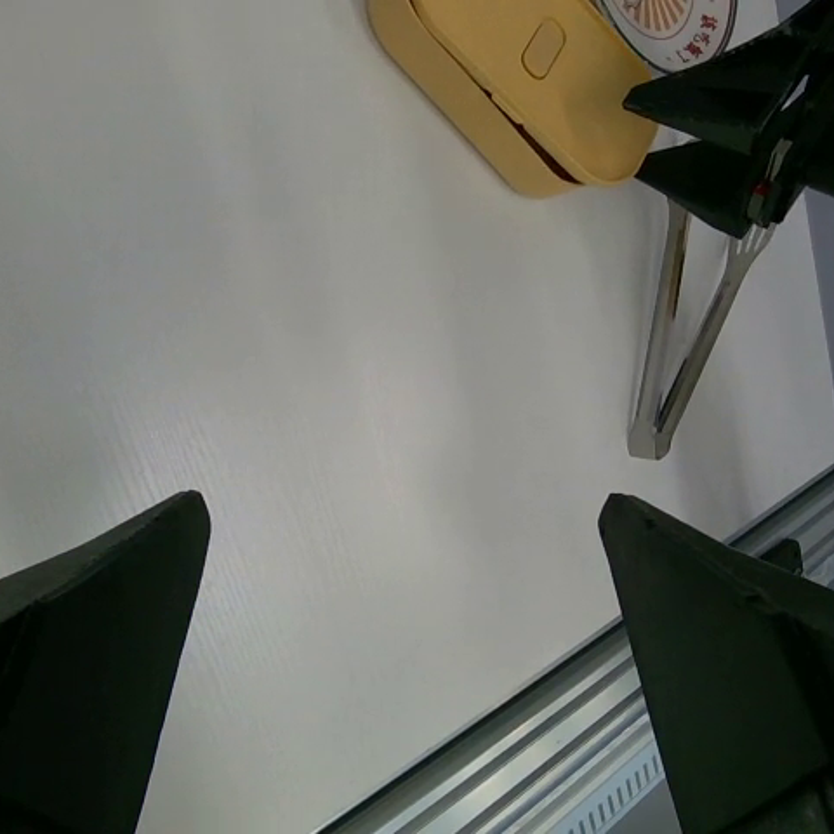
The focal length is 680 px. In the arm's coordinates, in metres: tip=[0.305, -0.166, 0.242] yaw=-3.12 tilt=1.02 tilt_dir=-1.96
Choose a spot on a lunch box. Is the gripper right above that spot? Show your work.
Lunch box: at (511, 87)
Spot straight below the gripper: (159, 470)
Error right in the picture ≈ 0.183 m
Error up in the picture ≈ 0.229 m
Picture right, in the arm's axes = (cos(yaw), sin(yaw)) = (cos(-3.12), sin(-3.12)) = (-1.000, -0.022)
Picture up, in the arm's axes = (-sin(yaw), cos(yaw)) = (0.022, -1.000)
Move = error right × picture right + error up × picture up = 0.183 × (-1.000, -0.022) + 0.229 × (0.022, -1.000) = (-0.178, -0.233) m
New position = tip + move = (0.305, -0.166) + (-0.178, -0.233) = (0.127, -0.399) m
Distance to move = √((-0.178)² + (-0.233)²) = 0.293 m
Lined up (within 0.02 m)? 0.293 ≥ 0.02, so no
